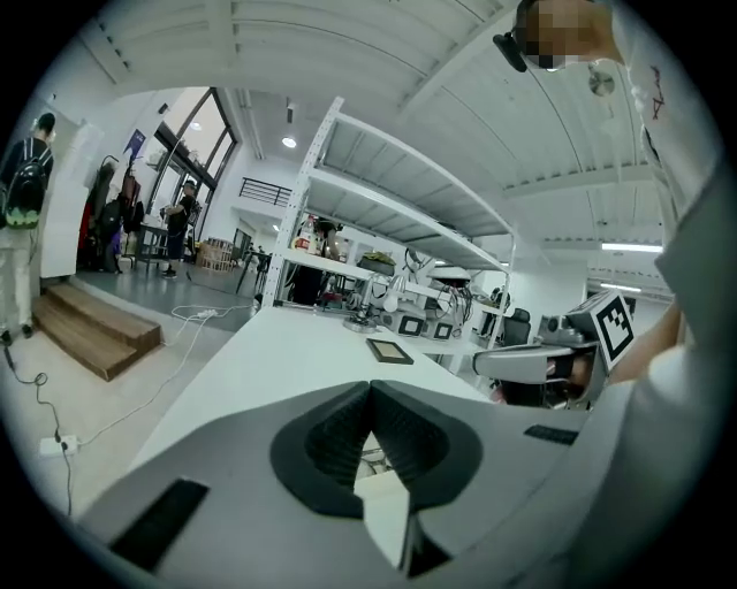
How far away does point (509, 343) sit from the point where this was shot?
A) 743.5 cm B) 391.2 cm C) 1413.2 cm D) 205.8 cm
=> D)
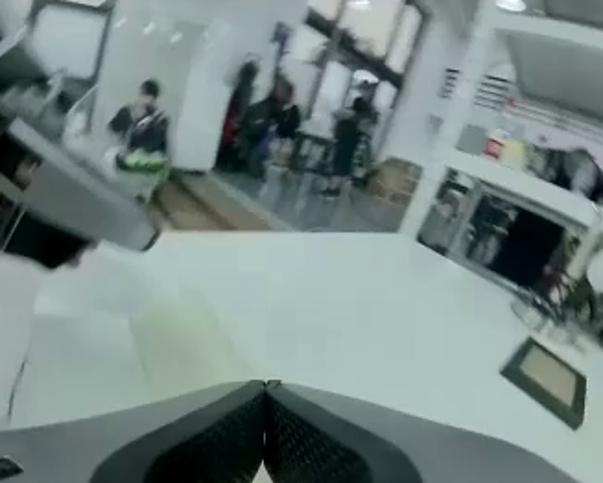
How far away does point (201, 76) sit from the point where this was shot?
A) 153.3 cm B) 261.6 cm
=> B)
